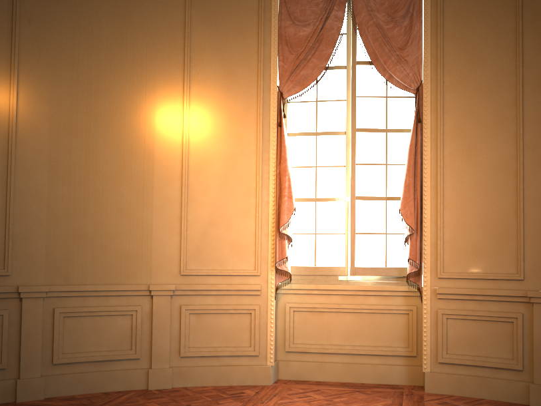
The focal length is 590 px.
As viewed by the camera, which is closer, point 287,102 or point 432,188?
point 432,188

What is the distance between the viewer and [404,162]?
5.33 meters

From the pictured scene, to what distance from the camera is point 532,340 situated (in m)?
4.44

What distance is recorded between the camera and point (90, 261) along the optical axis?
500 centimetres

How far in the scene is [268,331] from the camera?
522 cm

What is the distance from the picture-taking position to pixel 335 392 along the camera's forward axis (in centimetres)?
486

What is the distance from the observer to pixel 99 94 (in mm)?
5150

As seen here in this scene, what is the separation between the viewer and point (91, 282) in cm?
498

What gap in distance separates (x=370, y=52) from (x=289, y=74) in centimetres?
76

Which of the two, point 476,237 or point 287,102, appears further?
point 287,102

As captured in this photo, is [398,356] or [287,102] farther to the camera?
[287,102]

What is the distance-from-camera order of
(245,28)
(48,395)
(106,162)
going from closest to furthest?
(48,395) < (106,162) < (245,28)

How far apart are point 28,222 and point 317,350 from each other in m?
2.68

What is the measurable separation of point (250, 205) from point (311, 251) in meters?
0.72

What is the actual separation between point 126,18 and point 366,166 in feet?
8.08

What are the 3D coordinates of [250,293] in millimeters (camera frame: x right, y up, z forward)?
(-177, -809, 5240)

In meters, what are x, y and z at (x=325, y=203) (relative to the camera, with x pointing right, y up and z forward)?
(0.52, -0.01, 5.50)

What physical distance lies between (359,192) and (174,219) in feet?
5.47

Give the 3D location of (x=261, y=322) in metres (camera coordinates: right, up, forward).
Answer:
(-0.08, -1.07, 5.24)

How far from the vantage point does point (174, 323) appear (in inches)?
203

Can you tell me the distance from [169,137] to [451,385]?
321cm

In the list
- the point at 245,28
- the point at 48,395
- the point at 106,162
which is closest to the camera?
the point at 48,395

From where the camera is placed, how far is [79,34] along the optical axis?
5.13 metres
